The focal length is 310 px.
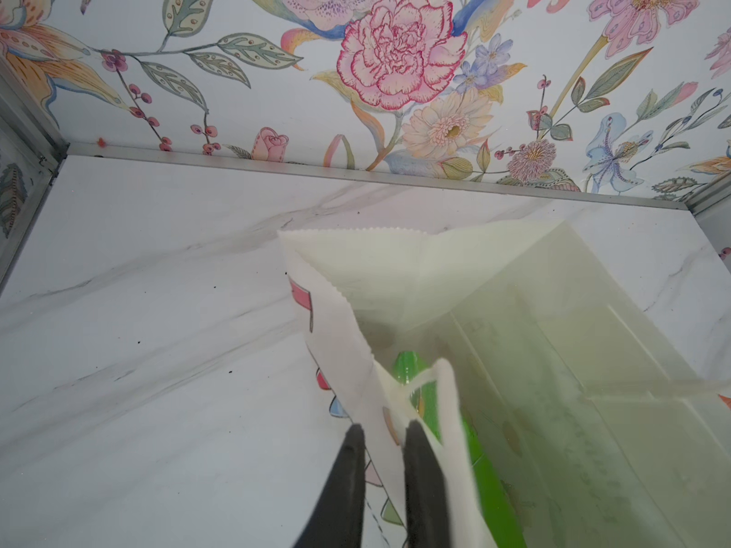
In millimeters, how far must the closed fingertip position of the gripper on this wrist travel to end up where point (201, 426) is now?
282

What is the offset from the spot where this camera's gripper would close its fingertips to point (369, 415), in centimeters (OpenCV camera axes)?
(-0.5, -0.6, 0.3)

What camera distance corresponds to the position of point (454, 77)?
1.291ft

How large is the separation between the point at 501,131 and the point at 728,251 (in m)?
0.603

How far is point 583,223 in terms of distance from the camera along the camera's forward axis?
52.5 cm

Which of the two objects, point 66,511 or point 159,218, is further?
point 159,218

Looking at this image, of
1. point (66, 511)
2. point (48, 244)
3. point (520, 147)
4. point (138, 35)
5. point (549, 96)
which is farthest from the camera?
point (520, 147)

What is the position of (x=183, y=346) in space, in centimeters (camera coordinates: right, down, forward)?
(-18.8, 7.1, 33.6)

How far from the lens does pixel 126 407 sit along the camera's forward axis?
1.006 ft

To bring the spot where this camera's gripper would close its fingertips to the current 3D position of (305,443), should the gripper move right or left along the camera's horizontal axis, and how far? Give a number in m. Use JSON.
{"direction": "left", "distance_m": 0.065}

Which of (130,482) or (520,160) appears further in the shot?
(520,160)

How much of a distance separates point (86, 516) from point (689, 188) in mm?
1075

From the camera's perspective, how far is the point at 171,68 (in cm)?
36.4

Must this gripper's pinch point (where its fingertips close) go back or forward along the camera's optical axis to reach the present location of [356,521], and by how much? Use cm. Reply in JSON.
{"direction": "back", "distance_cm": 2.7}

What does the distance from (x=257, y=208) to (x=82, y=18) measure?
0.763 feet

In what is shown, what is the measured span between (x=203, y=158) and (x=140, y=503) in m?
0.381

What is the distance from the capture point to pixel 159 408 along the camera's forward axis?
0.310 m

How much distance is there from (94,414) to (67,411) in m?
0.021

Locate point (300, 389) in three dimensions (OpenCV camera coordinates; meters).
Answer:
(-0.067, 0.115, 0.336)

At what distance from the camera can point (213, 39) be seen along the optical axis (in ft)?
1.119

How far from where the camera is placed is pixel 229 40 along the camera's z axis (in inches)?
13.50

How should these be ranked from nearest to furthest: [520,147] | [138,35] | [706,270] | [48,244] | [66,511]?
[66,511], [138,35], [48,244], [520,147], [706,270]

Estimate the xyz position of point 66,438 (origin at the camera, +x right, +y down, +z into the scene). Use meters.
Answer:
(-0.259, 0.135, 0.290)

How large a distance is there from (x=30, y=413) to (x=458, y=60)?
55.8 centimetres

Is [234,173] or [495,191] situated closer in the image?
[234,173]

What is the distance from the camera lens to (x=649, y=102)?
45.1cm

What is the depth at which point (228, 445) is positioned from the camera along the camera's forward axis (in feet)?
1.005
